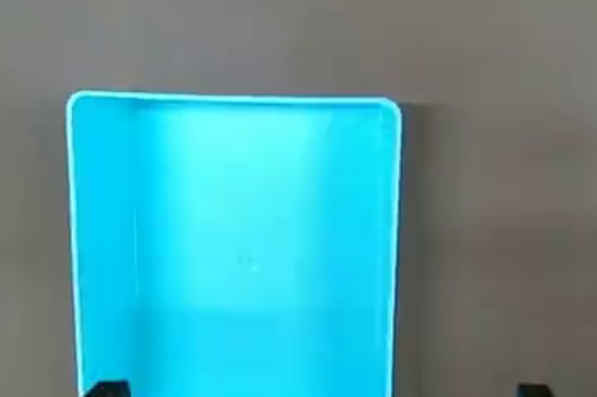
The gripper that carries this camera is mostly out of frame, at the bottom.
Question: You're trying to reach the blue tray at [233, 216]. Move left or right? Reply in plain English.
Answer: To grasp the blue tray, the jaws have to slide left.

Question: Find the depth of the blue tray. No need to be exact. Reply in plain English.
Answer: From the lens, the blue tray is about 58 cm away.

